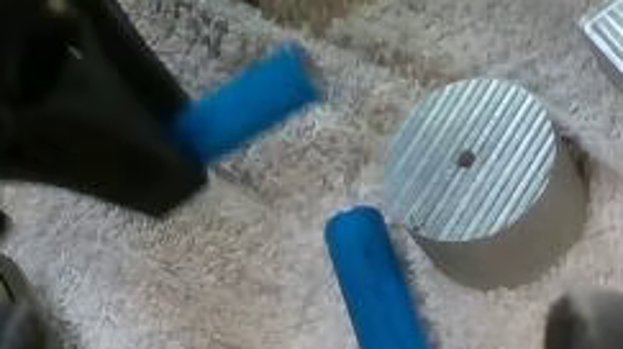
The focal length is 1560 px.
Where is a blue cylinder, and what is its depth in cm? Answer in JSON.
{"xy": [385, 319], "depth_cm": 41.6}
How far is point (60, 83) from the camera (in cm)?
37.7
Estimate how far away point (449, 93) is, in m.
0.431
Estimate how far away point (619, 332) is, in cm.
10.0
